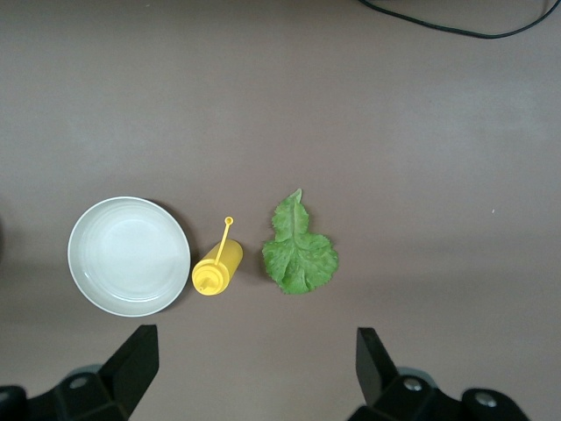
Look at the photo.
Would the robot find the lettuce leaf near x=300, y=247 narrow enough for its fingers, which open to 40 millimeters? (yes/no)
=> No.
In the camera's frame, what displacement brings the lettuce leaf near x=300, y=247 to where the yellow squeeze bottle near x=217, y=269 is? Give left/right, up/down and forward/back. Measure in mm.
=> left 108, down 14 and back 125
